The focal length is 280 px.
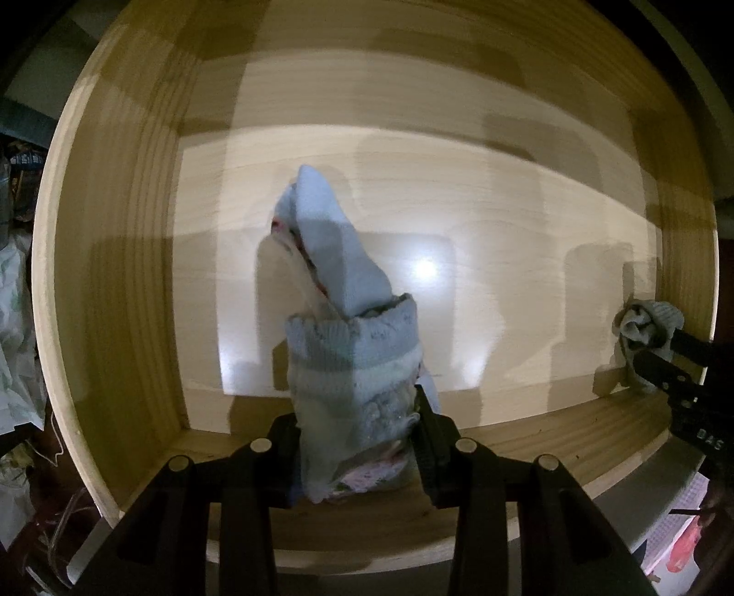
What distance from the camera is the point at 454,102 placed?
10.3 cm

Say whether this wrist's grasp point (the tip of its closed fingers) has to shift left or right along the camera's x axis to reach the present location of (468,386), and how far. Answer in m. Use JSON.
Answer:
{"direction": "right", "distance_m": 0.051}

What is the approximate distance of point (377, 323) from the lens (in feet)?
0.265

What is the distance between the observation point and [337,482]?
0.082 metres

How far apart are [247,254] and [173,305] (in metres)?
0.042

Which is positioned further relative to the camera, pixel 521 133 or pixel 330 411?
pixel 521 133

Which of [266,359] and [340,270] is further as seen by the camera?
[266,359]

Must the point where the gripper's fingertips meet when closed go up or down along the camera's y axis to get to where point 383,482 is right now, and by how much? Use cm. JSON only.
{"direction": "down", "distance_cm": 2.6}

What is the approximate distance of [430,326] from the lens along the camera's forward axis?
118mm

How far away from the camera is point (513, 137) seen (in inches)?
4.27

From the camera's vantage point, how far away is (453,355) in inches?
4.76

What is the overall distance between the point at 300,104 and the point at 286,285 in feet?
0.268

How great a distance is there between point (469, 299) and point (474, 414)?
0.192 ft

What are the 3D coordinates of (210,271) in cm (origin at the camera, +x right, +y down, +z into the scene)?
(-6.3, -1.8, 10.4)

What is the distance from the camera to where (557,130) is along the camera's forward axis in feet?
0.360

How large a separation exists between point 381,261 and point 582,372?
0.144 metres

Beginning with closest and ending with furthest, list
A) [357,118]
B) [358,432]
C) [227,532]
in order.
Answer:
[227,532]
[358,432]
[357,118]

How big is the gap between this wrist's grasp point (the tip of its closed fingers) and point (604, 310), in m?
0.159

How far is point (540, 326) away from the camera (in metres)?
0.125

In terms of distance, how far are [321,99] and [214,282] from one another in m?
0.092

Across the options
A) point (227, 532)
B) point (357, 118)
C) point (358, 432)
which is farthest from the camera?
point (357, 118)

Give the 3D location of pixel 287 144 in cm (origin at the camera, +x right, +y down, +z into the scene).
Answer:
(-3.1, -7.1, 9.9)

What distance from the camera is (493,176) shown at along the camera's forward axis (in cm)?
11.1

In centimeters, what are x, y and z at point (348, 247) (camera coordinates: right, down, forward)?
(-0.4, -2.1, 8.8)

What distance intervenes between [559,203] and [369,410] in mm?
141

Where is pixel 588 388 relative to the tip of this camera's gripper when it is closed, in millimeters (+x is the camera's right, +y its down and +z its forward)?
(150, 13, 8)

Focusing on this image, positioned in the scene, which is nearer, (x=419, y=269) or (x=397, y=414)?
(x=397, y=414)
